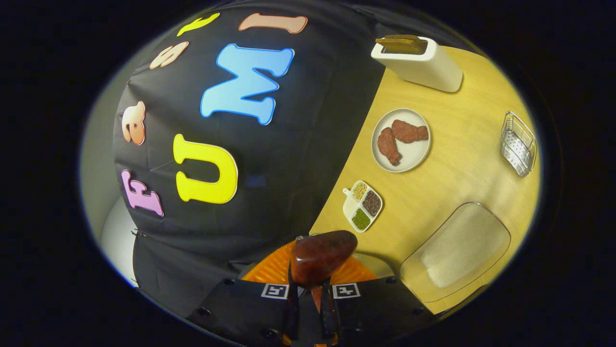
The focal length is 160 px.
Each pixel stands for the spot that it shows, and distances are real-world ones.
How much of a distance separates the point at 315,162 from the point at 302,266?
1.864ft

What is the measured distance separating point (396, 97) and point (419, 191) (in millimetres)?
351

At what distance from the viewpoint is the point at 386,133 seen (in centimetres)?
41.0

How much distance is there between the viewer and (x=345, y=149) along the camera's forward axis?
61.1cm

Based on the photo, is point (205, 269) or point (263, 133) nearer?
point (263, 133)

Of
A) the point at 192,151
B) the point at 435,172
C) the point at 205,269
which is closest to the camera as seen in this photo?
the point at 435,172

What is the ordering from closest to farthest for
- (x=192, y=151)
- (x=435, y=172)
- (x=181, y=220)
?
(x=435, y=172), (x=192, y=151), (x=181, y=220)

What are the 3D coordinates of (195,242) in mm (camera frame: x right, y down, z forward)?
(-677, 442, 650)

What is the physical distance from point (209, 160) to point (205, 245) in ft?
1.96

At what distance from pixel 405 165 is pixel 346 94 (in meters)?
0.38

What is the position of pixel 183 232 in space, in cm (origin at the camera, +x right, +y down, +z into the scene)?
(-72.0, 36.0, 60.7)

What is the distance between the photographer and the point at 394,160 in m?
0.38

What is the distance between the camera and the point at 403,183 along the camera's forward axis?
365 millimetres

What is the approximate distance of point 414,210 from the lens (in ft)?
1.04

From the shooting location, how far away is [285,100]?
1.557 ft

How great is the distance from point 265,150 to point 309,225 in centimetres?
48.4

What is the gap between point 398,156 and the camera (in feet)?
1.21

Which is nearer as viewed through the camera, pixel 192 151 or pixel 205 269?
pixel 192 151

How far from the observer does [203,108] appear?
1.336 feet

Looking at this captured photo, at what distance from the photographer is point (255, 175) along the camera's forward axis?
1.895ft

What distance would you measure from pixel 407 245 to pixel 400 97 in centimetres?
50.2

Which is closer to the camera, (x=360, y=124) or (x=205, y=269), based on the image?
(x=360, y=124)

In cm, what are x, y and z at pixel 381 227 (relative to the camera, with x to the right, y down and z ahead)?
(22.1, 17.2, 40.6)
